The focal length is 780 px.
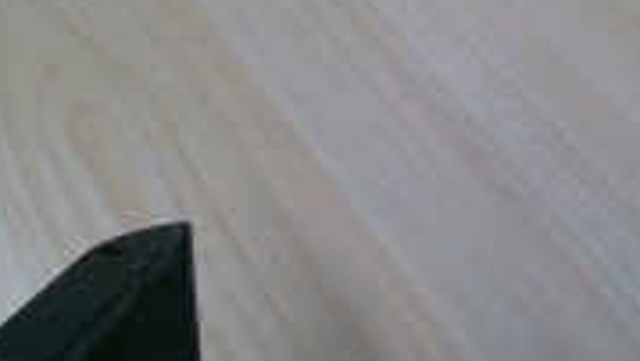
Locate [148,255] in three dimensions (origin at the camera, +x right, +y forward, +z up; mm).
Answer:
(-19, 89, -8)

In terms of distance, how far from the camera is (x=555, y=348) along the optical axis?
5.42 inches

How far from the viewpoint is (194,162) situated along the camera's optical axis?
16.9 centimetres

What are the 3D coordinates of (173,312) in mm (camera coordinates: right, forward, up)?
(-16, 91, -15)

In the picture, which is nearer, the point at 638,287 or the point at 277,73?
the point at 638,287

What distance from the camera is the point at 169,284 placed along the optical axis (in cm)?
9.0

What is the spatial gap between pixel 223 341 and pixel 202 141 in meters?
0.045

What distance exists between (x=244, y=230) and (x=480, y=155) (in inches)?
1.99

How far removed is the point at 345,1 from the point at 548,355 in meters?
0.094

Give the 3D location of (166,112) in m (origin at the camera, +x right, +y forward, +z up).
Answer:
(-0.033, 0.176, 0.015)

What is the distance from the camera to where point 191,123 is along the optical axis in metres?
0.173

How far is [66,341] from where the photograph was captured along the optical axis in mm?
72

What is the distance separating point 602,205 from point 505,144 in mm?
24

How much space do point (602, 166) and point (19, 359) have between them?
11.9 centimetres

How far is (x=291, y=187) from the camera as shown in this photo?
0.162 meters

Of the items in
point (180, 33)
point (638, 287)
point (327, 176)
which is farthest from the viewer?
point (180, 33)

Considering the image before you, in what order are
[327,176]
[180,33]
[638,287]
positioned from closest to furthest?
[638,287] → [327,176] → [180,33]

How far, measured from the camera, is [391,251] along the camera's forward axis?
0.499ft

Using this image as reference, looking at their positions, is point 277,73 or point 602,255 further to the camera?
point 277,73

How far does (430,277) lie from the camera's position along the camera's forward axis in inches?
5.84

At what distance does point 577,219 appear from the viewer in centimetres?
14.9

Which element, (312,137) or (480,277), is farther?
(312,137)

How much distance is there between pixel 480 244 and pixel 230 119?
0.199 feet
